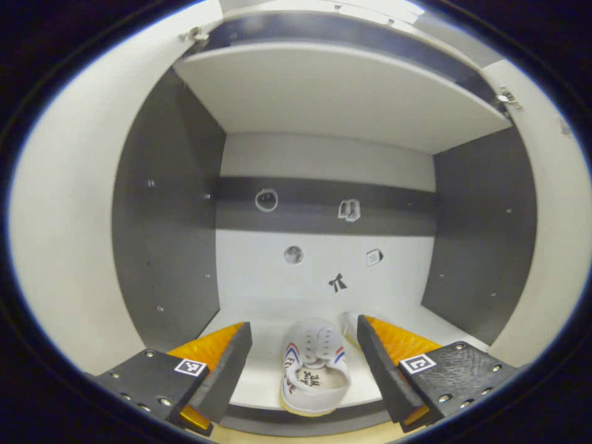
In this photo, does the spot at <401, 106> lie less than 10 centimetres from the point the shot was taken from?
No.

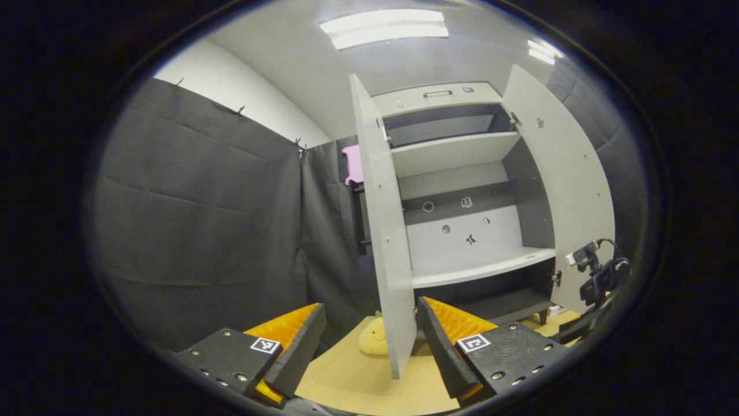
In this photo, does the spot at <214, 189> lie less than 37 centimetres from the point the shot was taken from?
No.

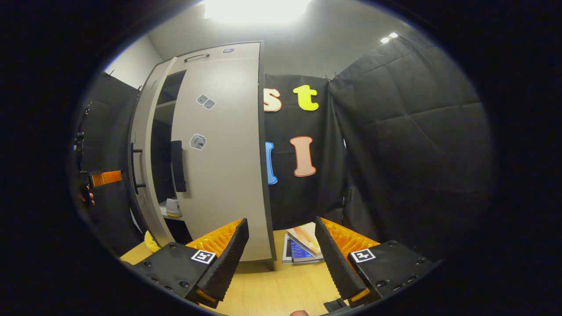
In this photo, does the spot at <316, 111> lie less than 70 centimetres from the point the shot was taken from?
No.

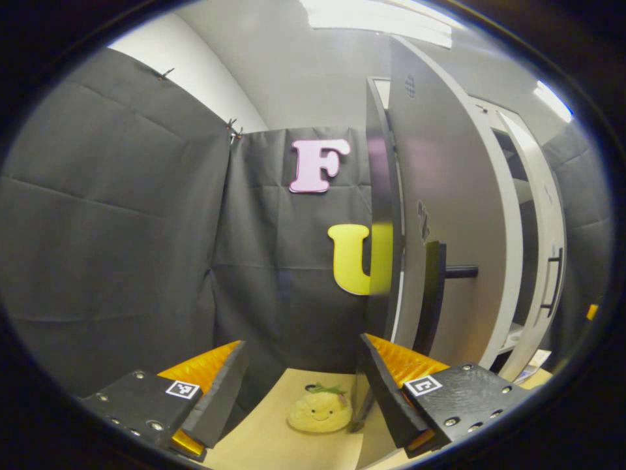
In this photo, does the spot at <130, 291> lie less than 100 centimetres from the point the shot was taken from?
Yes.

